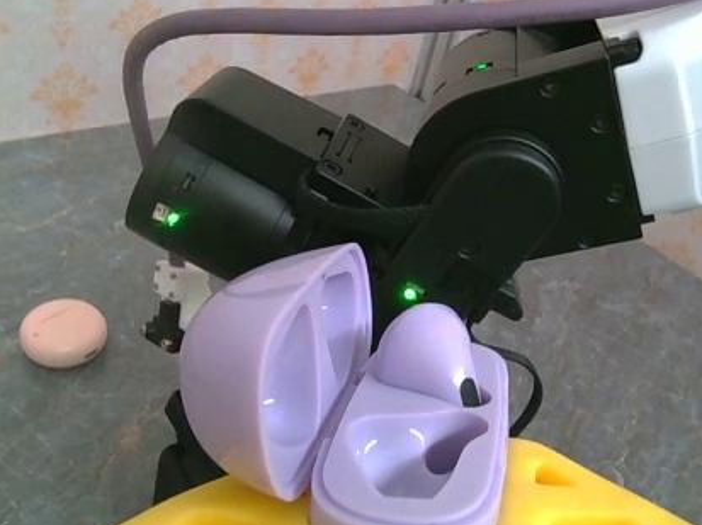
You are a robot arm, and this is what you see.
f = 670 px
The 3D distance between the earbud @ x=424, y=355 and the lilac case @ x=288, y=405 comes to 20 millimeters.
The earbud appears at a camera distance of 87 millimeters.
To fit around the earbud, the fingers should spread 12 millimeters.
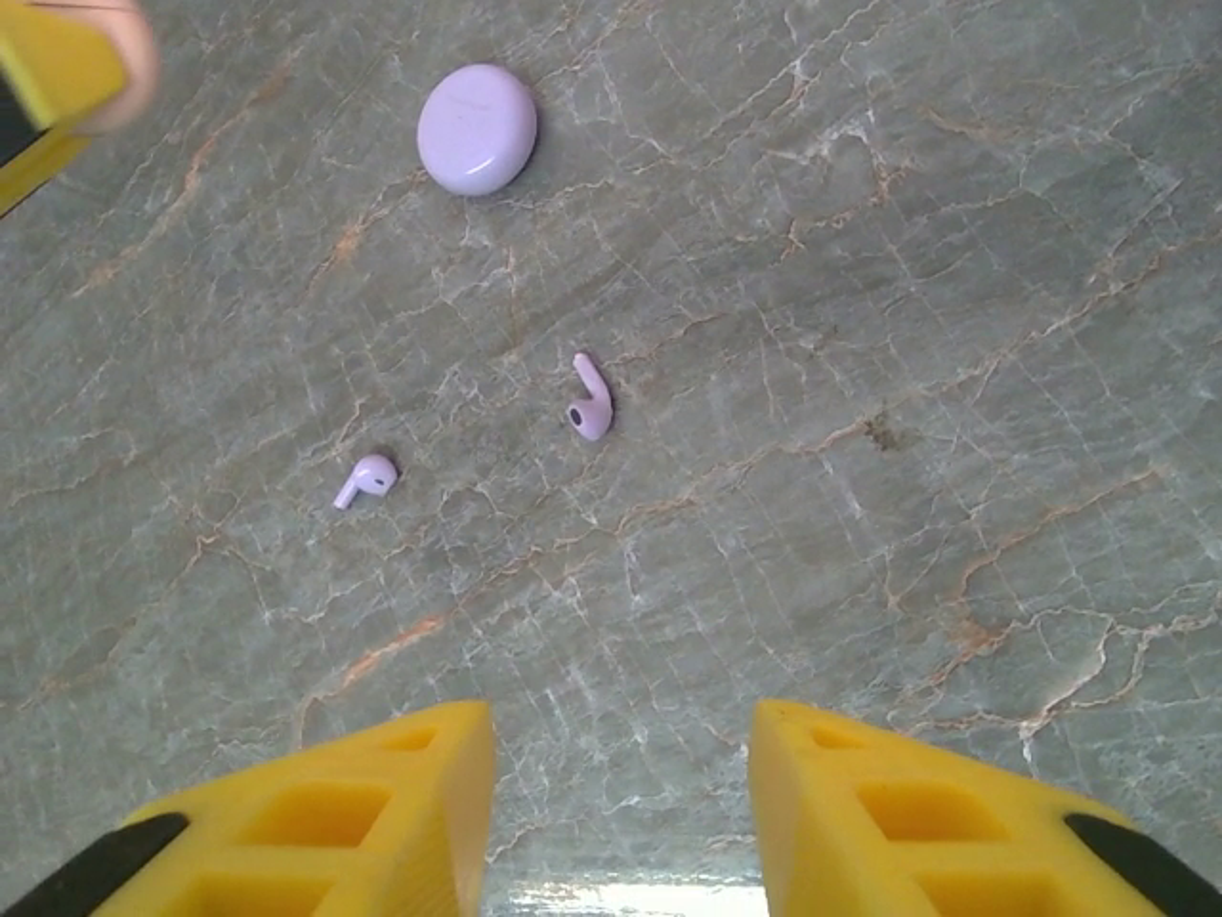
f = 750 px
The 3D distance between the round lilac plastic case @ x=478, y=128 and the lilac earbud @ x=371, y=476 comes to 139 millimeters.
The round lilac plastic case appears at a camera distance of 279 millimeters.
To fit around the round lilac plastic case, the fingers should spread 48 millimeters.
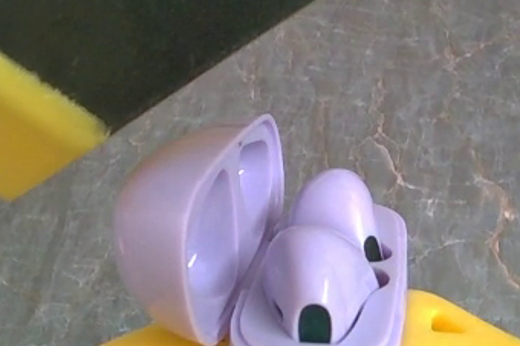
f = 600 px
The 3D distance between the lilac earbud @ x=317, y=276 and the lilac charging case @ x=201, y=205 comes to 16 millimeters.
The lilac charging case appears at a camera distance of 70 millimeters.
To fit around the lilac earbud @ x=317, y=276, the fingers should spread 13 millimeters.
